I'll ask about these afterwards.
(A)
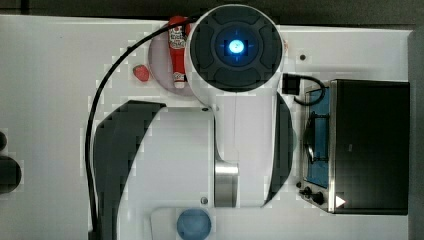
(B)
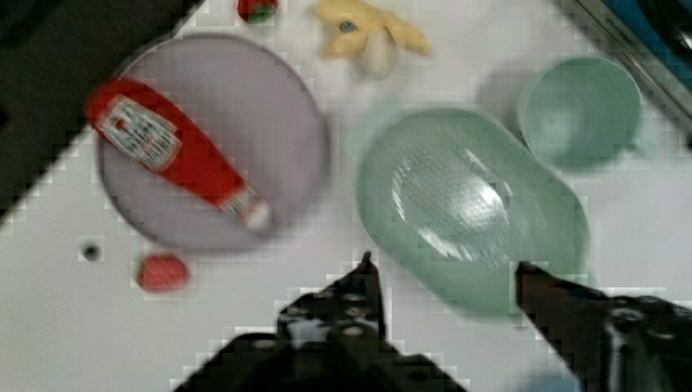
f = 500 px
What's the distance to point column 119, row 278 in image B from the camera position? 578 millimeters.
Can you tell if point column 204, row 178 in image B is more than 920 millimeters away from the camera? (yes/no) No.
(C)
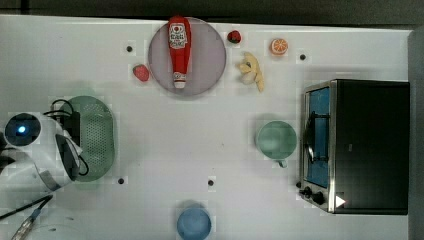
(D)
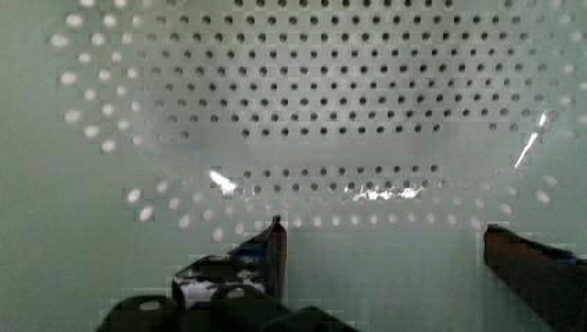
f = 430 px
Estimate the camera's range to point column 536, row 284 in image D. 137 millimeters.
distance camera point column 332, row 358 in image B 106 millimeters.
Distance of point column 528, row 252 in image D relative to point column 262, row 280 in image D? 90 millimeters.
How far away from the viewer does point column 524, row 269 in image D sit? 145 millimeters.
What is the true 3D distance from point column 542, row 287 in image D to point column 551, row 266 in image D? 9 millimeters.
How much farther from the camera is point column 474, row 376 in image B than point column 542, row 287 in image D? 439 millimeters.
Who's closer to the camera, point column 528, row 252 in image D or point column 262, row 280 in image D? Point column 262, row 280 in image D.
